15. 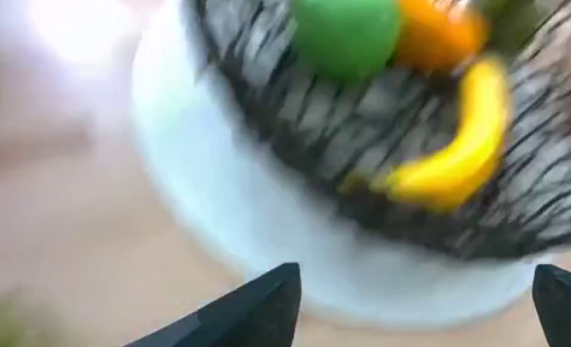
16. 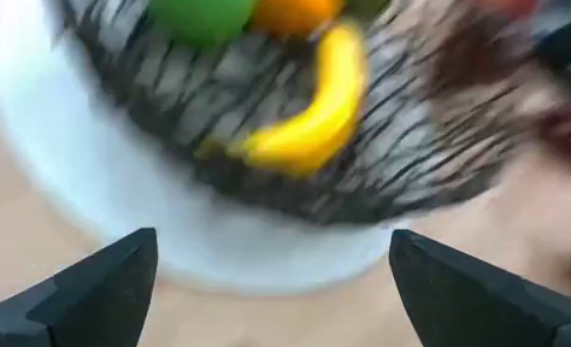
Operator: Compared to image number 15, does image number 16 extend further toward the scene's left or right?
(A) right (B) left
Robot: (A) right
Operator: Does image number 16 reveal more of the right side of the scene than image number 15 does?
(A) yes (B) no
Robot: (A) yes
